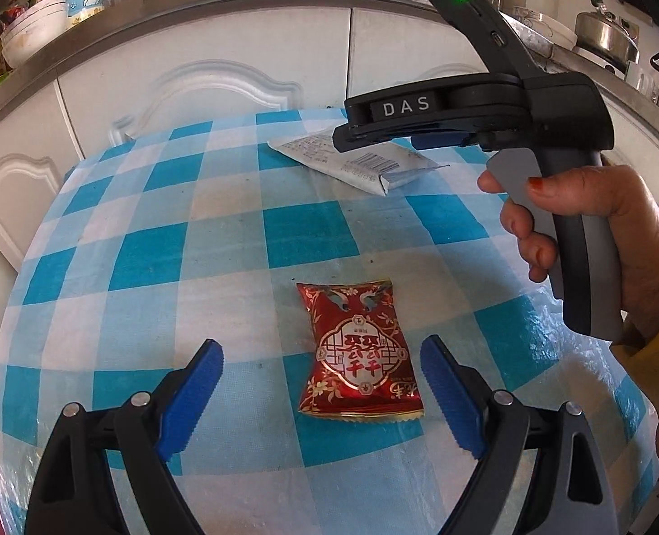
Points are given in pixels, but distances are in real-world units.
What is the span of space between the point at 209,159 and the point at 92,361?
8.23 inches

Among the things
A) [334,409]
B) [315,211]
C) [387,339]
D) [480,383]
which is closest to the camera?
[480,383]

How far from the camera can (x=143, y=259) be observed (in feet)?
0.522

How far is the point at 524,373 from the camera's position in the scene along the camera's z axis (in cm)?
12.6

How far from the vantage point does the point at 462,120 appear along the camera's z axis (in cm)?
9.1

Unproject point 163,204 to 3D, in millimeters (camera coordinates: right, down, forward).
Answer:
(-137, -53, 196)

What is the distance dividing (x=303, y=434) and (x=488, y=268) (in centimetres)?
16.1

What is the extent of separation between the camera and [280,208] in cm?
19.7

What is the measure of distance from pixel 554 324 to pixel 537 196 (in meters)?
0.113

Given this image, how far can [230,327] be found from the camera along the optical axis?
0.446ft

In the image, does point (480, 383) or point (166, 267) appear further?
point (166, 267)

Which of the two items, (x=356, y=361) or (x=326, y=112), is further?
(x=326, y=112)

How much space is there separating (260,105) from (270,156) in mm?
138

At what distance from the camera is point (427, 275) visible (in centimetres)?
16.7

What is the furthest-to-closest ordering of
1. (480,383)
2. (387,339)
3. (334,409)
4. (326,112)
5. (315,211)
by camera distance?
(326,112), (315,211), (387,339), (334,409), (480,383)

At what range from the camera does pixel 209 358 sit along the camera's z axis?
9.7cm

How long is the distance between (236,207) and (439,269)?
15.0cm

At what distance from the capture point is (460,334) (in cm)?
14.2

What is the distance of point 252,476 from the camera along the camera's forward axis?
0.300 ft

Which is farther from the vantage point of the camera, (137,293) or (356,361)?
(137,293)

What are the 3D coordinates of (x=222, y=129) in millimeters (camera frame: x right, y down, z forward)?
(-129, -168, 288)

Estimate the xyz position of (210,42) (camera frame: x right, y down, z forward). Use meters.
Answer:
(-0.141, -0.272, 0.229)

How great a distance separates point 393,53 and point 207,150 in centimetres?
28.3
